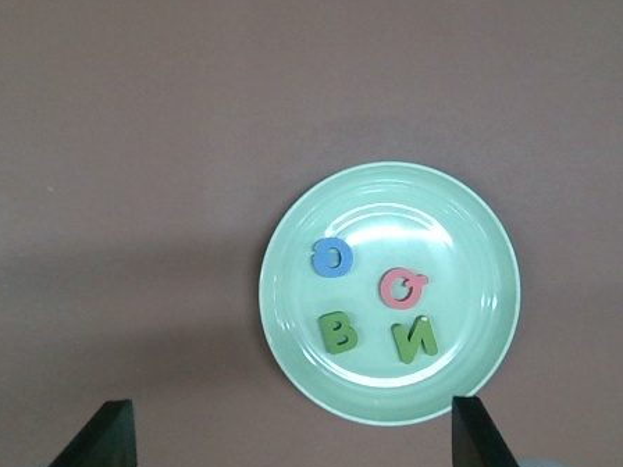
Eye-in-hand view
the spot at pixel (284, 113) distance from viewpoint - 42.5 cm.
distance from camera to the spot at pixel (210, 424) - 42.6 cm.
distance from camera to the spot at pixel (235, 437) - 42.6 cm.
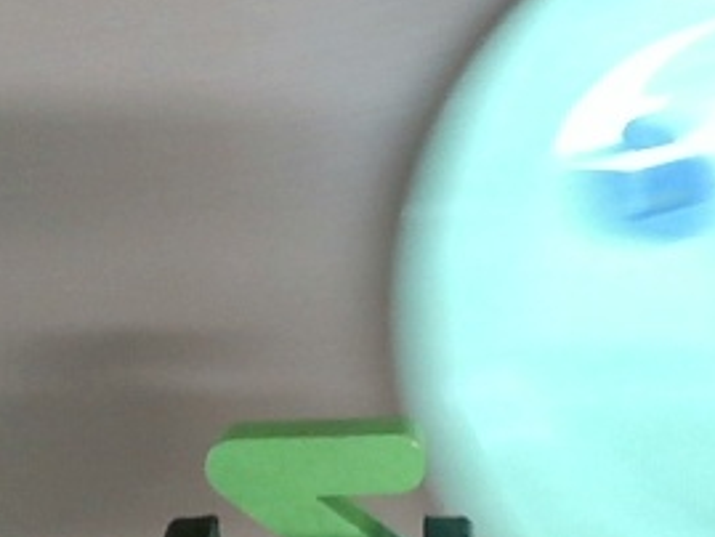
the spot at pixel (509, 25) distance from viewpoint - 24.5 cm.
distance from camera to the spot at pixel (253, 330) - 25.2 cm.
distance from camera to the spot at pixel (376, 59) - 24.5 cm.
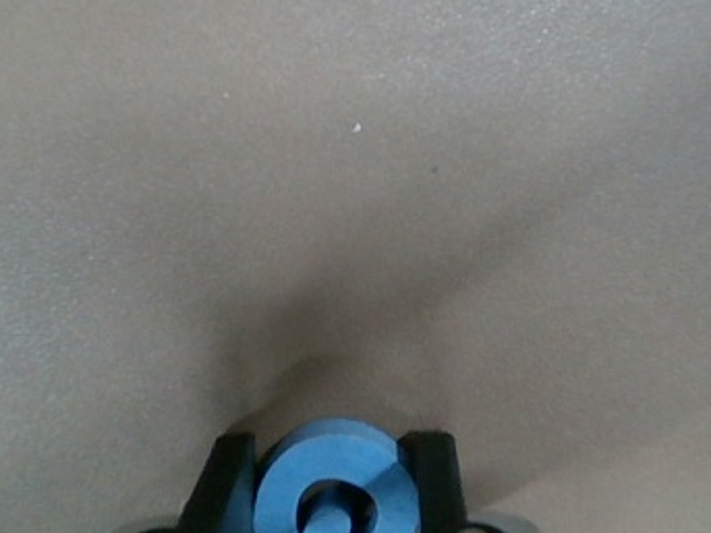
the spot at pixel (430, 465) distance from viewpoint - 14.5 cm.
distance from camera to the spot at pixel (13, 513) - 16.7 cm.
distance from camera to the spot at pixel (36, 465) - 16.5 cm.
